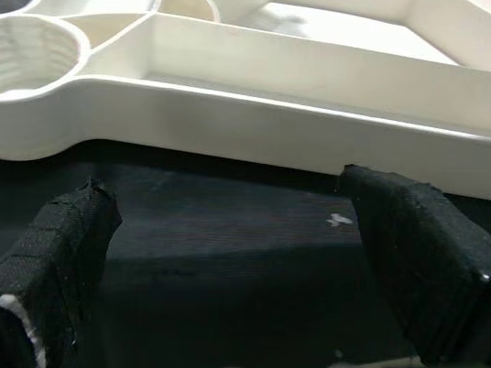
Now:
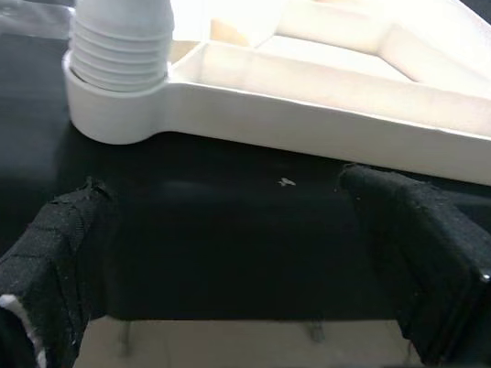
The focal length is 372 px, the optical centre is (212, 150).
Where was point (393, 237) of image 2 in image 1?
on the gripper
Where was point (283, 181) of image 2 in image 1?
[333, 217]
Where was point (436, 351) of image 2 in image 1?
on the gripper
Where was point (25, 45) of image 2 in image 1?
out of view
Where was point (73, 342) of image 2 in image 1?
on the gripper
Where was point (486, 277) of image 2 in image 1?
on the gripper
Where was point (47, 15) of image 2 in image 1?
out of view
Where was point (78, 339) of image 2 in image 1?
on the gripper
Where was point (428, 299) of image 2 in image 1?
on the gripper
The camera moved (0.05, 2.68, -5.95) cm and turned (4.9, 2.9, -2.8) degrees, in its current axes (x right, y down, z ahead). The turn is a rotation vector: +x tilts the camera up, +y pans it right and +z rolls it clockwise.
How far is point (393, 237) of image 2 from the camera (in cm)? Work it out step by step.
Match in image 1: it moves with the camera, so can't triangulate
Estimated depth ≈ 8.1 cm
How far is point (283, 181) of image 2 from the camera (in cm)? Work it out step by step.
Match in image 1: (333, 217)
Lens distortion: small
Without the rotation = (333, 217) rotated by (-4.9, -2.9, 2.8) degrees = (310, 255)
Disparity in y = 255 − 181 = 74 px
Pixels from centre = 255 − 150 = 105 px
Depth = (focal length × move down − pixels from centre × move ahead) ÷ disparity = (372 × 2.68 − 105 × (-5.95)) ÷ 74 = (996.96 − (-624.75)) ÷ 74 = 1621.71 ÷ 74 = 21.9 cm
